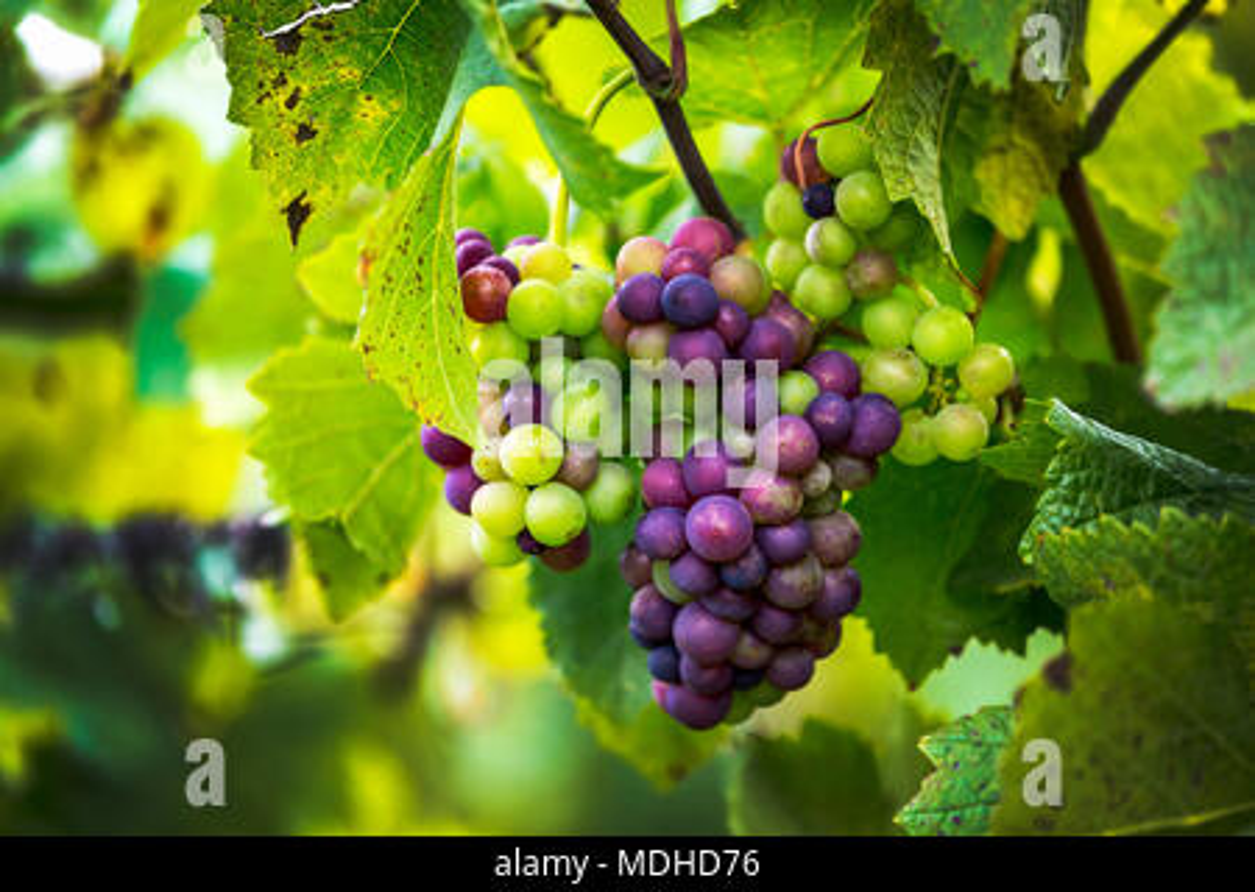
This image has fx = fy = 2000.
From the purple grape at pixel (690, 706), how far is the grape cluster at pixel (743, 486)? Straight line: 49 mm.
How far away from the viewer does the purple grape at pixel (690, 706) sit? Looks like 399 mm.
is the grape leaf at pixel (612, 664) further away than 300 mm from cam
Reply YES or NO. YES
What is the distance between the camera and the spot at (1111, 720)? Looks like 344 mm.
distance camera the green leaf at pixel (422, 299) Roughly 386 mm from the viewpoint.
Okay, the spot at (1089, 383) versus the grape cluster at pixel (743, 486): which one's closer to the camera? The grape cluster at pixel (743, 486).
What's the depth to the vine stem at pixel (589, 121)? Looks like 407 mm.
